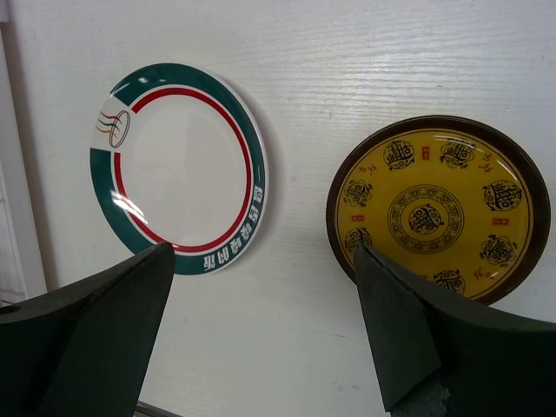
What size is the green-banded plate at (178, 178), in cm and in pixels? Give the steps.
Physical size ≈ 19.5 cm
Edges: (178, 63), (178, 274)
Size in the image = 274 − 63 = 211 px
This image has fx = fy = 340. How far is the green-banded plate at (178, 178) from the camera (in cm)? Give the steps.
Depth = focal length × physical size / size in the image = 340 × 19.5 / 211 = 31.4 cm
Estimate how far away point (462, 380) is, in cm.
6.4
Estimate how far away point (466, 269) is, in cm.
25.7
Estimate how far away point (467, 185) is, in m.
0.25
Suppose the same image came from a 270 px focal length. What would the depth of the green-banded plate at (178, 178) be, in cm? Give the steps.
Depth = focal length × physical size / size in the image = 270 × 19.5 / 211 = 25.0 cm
